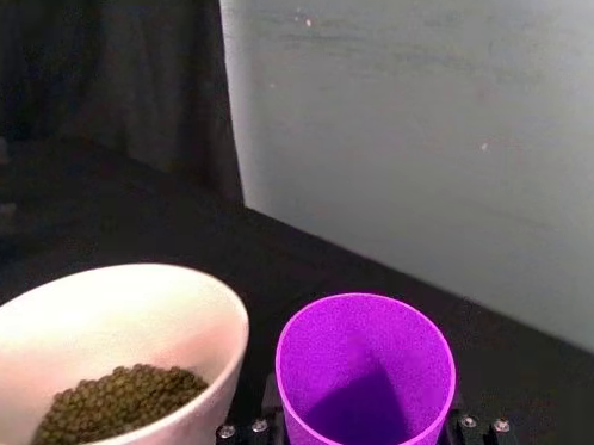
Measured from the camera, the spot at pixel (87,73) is eighty-one centimetres away.
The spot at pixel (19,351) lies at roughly twenty-six centimetres from the camera.
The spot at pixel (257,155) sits ninety-six centimetres from the camera.
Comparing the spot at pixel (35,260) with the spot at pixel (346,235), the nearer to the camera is the spot at pixel (35,260).
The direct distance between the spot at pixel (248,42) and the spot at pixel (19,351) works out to seventy-four centimetres.
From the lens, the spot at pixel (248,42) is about eighty-seven centimetres away.
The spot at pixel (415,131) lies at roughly seventy centimetres from the camera.
